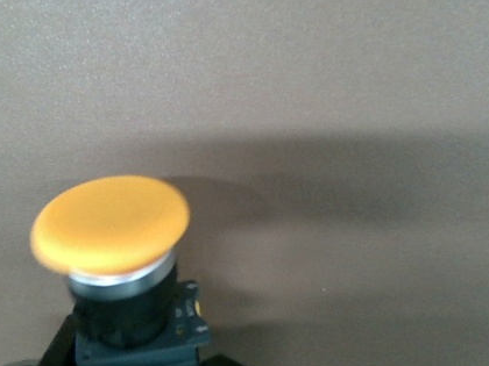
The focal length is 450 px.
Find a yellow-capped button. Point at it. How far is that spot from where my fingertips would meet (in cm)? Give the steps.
Where the fingertips would meet: pixel (153, 341), depth ≈ 16.4 cm
Yellow-capped button: pixel (108, 227), depth ≈ 11.7 cm
Ahead = object depth - fingertip depth = 11.7 - 16.4 = -4.7 cm
Right of the fingertips ≈ -0.9 cm
Down from the fingertips ≈ -4.7 cm
Distance = √(ahead² + right² + down²) = √((-4.7)² + (-0.9)² + (-4.7)²) = 6.7 cm
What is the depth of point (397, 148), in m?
0.148
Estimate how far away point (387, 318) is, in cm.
15.8
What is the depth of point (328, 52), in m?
0.144
